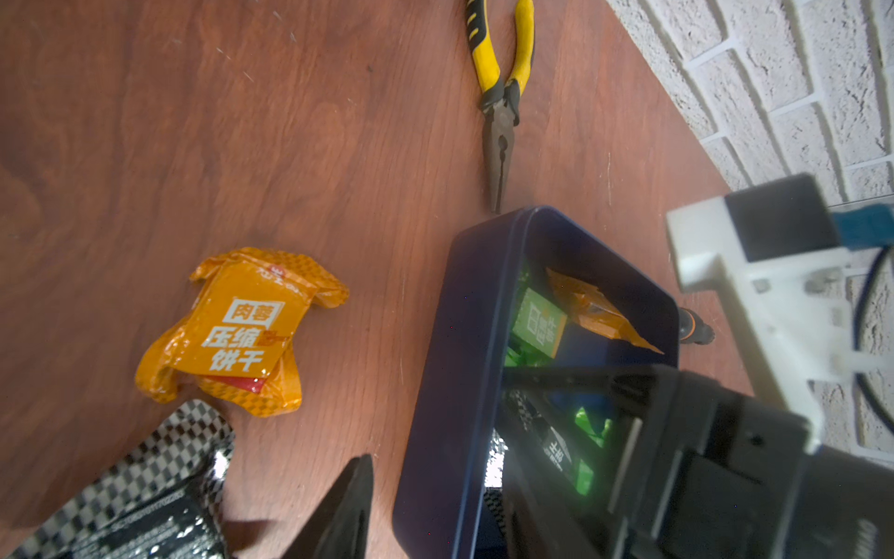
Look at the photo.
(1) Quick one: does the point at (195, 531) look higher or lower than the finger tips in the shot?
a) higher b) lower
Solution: b) lower
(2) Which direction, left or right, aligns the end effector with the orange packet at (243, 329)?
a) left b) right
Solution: a) left
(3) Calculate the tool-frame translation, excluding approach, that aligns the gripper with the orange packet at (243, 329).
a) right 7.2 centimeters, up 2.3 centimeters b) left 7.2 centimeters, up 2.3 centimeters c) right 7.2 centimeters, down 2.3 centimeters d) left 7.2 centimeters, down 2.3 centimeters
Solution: b) left 7.2 centimeters, up 2.3 centimeters
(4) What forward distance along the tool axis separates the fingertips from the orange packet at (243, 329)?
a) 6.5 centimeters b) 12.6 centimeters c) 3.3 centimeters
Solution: c) 3.3 centimeters
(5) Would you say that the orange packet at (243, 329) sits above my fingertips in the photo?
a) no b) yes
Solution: b) yes
